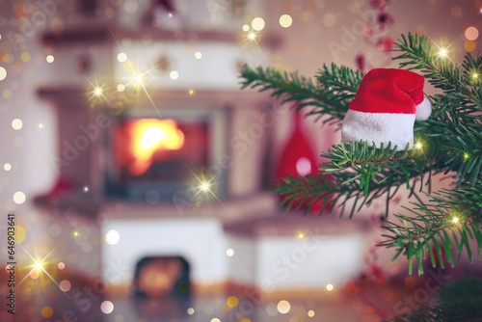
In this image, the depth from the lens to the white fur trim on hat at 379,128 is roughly 26.4 in.
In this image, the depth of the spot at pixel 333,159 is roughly 25.3 in.
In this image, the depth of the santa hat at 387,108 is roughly 26.5 in.
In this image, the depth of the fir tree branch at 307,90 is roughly 28.5 in.
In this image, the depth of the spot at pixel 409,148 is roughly 26.1 in.
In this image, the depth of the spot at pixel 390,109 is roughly 26.4 in.
